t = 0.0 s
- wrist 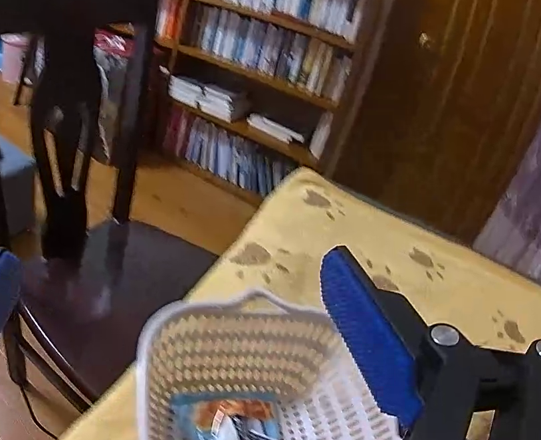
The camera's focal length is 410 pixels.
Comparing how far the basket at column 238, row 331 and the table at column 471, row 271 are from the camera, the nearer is the basket.
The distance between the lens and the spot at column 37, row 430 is 77.9 centimetres.
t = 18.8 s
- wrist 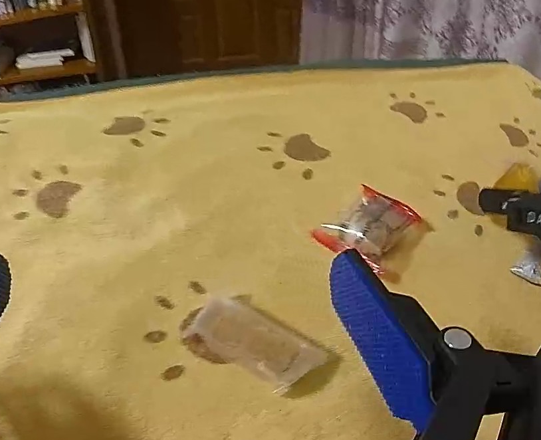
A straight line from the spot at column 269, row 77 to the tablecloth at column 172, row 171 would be 18.7 centimetres long.
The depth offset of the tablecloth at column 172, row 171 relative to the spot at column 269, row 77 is -11.3 centimetres.
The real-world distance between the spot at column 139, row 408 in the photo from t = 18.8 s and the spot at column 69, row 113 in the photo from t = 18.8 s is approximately 32.0 centimetres.
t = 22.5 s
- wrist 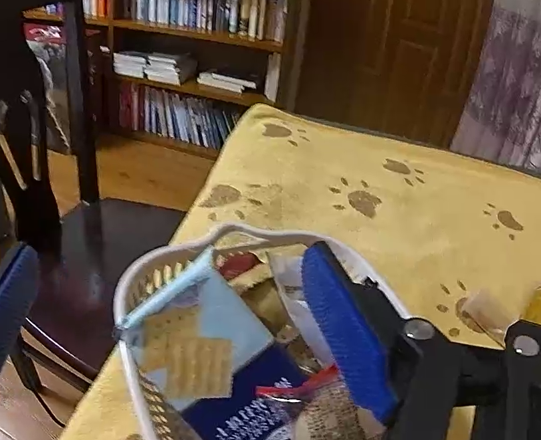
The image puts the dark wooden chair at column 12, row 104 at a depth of 54.6 centimetres.
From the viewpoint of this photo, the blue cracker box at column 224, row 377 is 16.9 centimetres away.
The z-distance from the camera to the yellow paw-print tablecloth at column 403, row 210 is 45.3 centimetres.
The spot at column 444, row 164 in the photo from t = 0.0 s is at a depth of 177.0 centimetres.
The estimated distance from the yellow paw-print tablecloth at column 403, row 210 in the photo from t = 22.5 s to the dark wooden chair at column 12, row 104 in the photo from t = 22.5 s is 60.0 centimetres.
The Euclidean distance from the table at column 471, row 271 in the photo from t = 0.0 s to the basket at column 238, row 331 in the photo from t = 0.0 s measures 43.0 centimetres.
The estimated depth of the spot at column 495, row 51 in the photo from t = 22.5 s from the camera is 133.2 centimetres.
